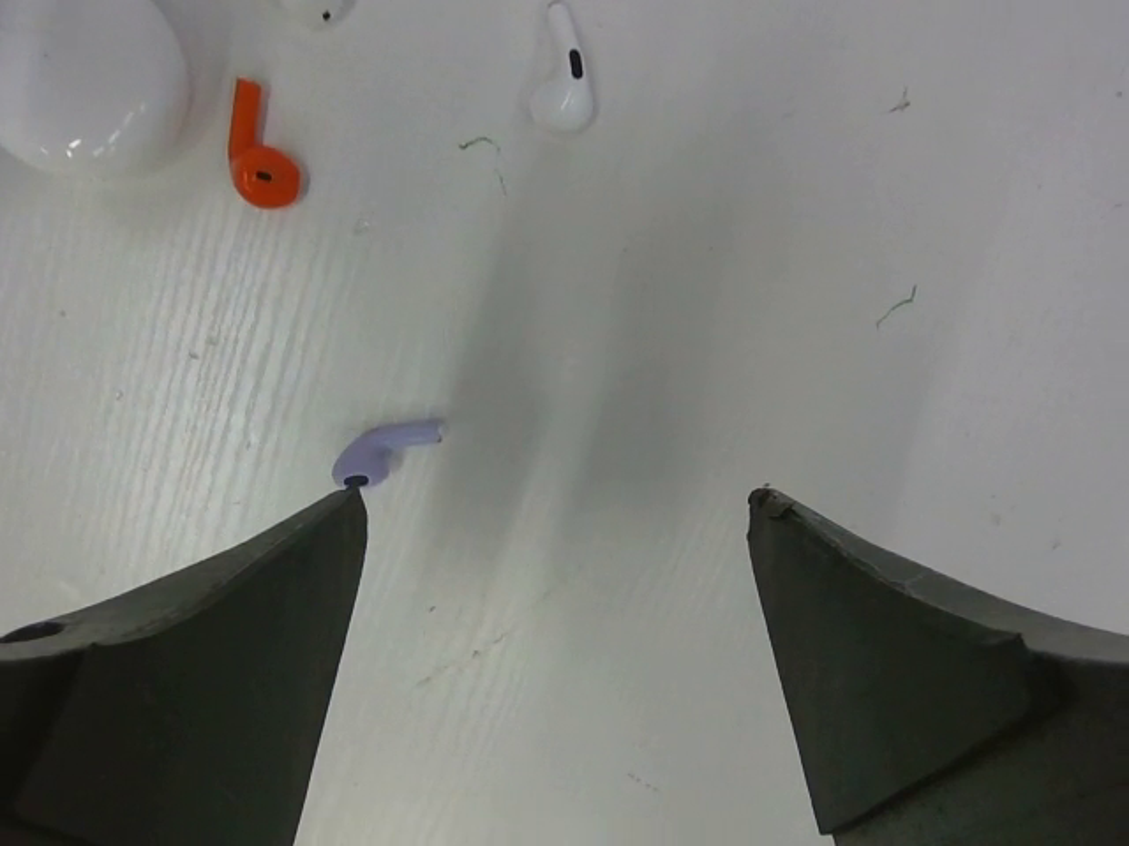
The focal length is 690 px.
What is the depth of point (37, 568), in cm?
19.3
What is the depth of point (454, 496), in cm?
20.5
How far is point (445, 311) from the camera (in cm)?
19.5
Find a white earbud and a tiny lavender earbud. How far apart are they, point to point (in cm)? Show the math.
White earbud: pixel (561, 106), depth ≈ 17.8 cm
Tiny lavender earbud: pixel (362, 466), depth ≈ 19.0 cm
Offset across the image ≈ 10.9 cm
Depth offset = 19.0 − 17.8 = 1.2 cm
Total distance = √(offset across the image² + depth offset²) = √(10.9² + 1.2²) = 11.0 cm
